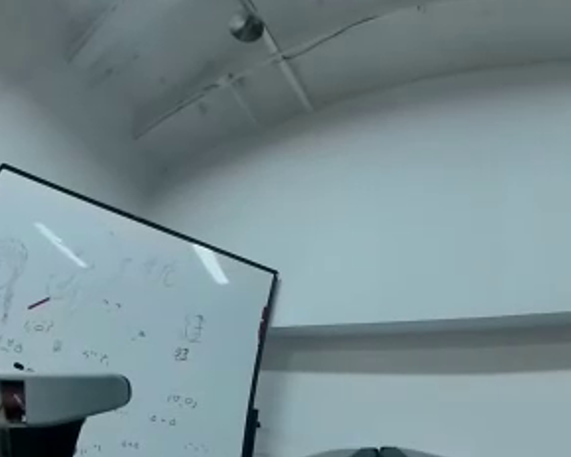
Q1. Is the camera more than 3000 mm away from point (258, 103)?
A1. nope

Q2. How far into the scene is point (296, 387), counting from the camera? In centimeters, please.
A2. The estimated depth of point (296, 387) from the camera is 112.7 cm.

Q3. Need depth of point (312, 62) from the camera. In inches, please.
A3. The range from the camera to point (312, 62) is 76.3 in.

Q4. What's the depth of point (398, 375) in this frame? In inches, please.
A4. The distance from the camera to point (398, 375) is 36.1 in.

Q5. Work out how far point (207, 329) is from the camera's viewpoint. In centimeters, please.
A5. Looking through the camera, point (207, 329) is about 106.3 cm away.

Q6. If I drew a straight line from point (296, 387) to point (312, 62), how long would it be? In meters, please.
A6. Straight-line distance, point (296, 387) to point (312, 62): 1.921 m.

